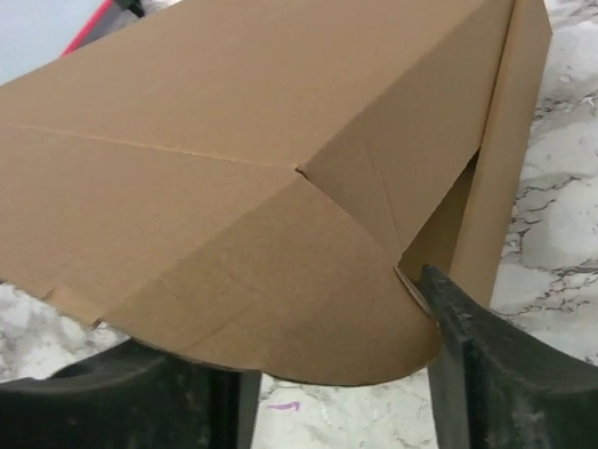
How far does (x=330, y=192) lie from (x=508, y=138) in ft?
0.457

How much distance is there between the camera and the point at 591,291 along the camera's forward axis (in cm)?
23.2

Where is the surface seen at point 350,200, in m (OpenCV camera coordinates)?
(0.016, -0.007, 0.146)

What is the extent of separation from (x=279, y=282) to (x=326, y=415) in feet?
0.726

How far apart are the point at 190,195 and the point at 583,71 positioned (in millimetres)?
236

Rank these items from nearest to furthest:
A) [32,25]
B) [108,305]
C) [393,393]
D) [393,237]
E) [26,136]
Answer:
[108,305]
[393,237]
[26,136]
[393,393]
[32,25]

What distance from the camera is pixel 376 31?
20.2 centimetres

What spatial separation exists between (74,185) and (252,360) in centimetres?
8.7

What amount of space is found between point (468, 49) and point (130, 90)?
14.3cm

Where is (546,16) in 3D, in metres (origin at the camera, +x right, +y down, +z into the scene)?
(0.133, -0.113, 0.250)

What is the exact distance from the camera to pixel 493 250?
24.8cm

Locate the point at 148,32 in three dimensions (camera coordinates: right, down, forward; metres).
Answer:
(-0.089, -0.115, 0.306)

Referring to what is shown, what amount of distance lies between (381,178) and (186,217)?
6.5cm

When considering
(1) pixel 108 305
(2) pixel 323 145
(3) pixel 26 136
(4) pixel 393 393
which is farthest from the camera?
(4) pixel 393 393

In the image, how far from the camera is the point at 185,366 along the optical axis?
0.084 meters

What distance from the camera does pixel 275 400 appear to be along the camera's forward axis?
0.332m

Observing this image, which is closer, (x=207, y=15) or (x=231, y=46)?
(x=231, y=46)

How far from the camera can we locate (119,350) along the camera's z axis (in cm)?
8.9

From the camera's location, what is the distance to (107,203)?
0.140 meters

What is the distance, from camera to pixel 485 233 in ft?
0.761

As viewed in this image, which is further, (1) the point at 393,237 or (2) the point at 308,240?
(1) the point at 393,237

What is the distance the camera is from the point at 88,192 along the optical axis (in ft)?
0.487

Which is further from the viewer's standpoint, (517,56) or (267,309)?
(517,56)
